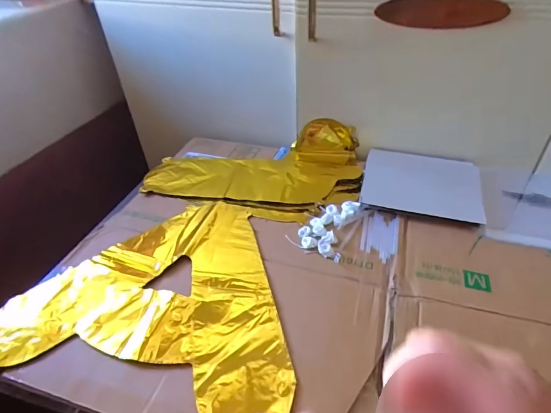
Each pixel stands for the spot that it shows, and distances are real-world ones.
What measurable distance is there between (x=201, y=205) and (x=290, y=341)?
0.308m

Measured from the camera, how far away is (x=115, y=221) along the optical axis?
639 millimetres

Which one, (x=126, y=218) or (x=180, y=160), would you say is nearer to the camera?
(x=126, y=218)

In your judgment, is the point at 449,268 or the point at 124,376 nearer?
the point at 124,376

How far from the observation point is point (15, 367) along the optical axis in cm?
44.2

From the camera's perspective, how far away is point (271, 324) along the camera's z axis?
0.461 m

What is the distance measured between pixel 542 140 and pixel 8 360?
2.892 ft

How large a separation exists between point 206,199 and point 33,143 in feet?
2.540

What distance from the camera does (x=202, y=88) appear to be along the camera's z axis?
1067mm

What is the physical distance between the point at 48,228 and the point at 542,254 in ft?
3.685

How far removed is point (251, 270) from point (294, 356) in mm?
143

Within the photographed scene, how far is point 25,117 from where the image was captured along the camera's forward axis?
1.063 metres

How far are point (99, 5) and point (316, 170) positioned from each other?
631mm

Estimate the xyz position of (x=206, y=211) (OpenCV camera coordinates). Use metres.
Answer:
(-0.118, 0.009, 0.633)

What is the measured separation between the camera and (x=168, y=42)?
38.40 inches

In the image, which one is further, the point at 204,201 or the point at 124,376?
the point at 204,201

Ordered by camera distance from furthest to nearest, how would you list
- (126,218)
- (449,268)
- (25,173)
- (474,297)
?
(25,173), (126,218), (449,268), (474,297)

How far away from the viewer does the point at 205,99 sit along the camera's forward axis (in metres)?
1.084

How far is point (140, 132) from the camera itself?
104.3cm

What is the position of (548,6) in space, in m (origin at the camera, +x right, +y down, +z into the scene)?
(0.418, -0.306, 0.553)

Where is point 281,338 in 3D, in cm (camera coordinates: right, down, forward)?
(0.7, 16.0, 44.4)

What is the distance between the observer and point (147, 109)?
1.022m

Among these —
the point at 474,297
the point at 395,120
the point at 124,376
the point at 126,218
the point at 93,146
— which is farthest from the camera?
the point at 93,146
